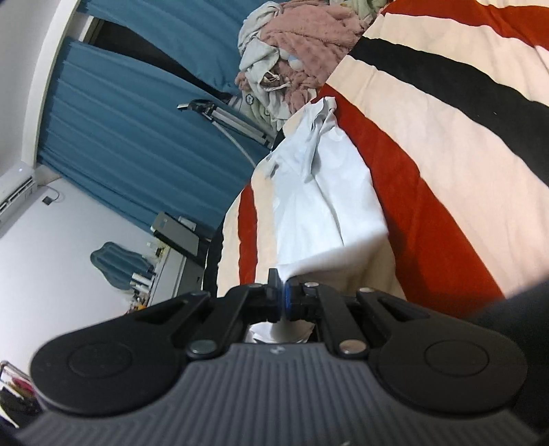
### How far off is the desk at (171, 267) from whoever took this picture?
about 1.609 meters

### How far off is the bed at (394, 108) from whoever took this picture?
about 0.403 meters

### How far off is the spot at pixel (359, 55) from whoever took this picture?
about 0.587 meters

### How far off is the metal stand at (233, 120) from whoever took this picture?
about 1.518 meters

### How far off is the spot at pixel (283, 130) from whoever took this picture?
about 0.749 meters

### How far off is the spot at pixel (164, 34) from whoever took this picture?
about 1.269 meters

